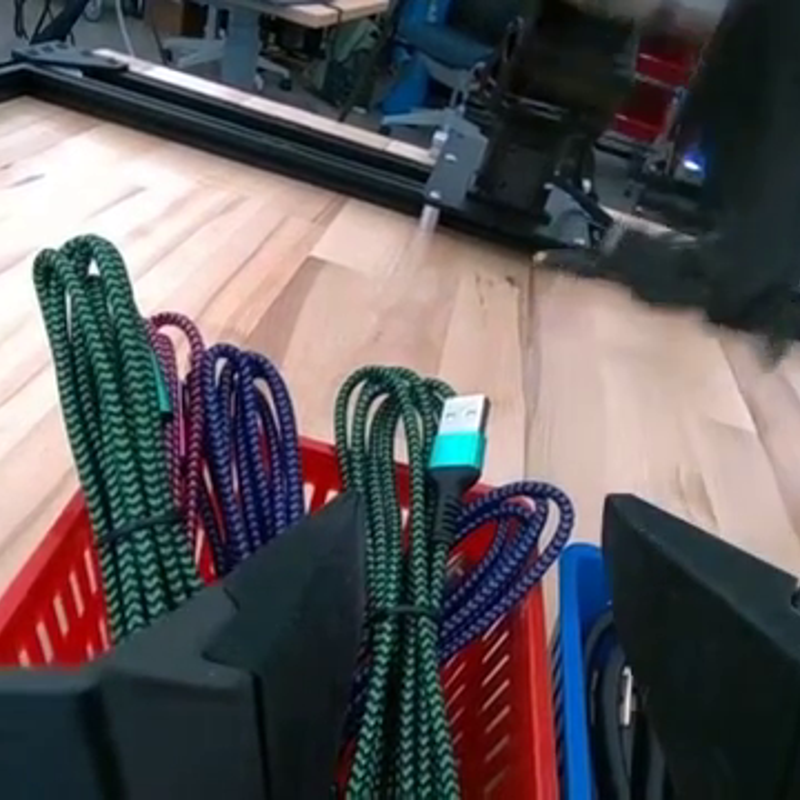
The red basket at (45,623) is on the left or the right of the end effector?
left
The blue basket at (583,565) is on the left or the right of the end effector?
right
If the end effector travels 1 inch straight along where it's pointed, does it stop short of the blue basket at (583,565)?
yes
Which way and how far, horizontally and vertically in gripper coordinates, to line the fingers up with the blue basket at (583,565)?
right 3.3 cm, down 5.2 cm
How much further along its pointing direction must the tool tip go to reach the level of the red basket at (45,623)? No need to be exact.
about 1 inch
